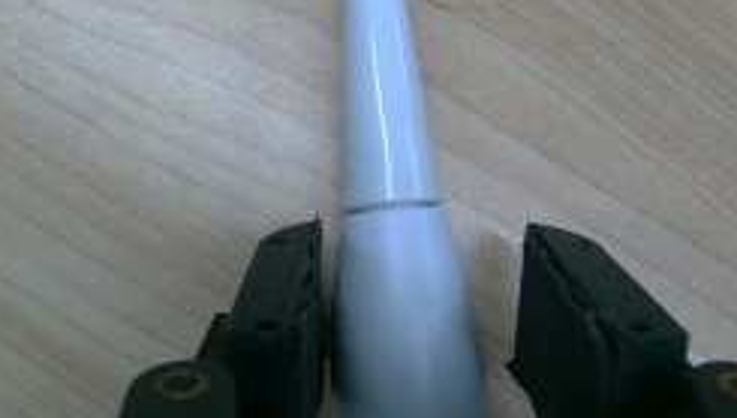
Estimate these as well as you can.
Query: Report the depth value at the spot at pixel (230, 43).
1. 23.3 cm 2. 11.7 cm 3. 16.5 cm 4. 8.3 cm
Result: 2
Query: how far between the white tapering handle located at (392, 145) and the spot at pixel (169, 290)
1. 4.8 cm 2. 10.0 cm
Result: 1
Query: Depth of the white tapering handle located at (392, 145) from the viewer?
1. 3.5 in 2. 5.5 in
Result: 1
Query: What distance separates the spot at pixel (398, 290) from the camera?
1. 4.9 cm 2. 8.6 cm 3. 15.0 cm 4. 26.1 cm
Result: 2
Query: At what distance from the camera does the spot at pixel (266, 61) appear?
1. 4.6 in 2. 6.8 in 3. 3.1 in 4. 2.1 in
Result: 1
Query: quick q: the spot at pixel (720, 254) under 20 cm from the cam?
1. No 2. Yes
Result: 2
